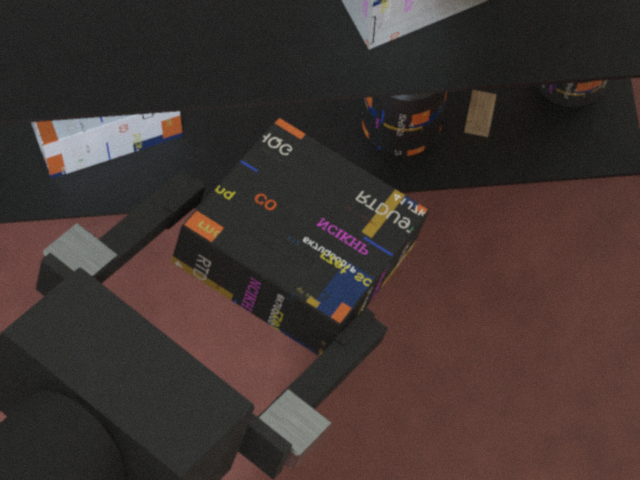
farther from camera (the box at pixel (299, 236) vs point (17, 274)) = point (17, 274)
farther from camera (point (518, 18) vs point (206, 438)) = point (518, 18)
farther from camera (point (349, 438) vs point (160, 222)) = point (349, 438)
camera-to-point (490, 190) distance (feet) = 5.6
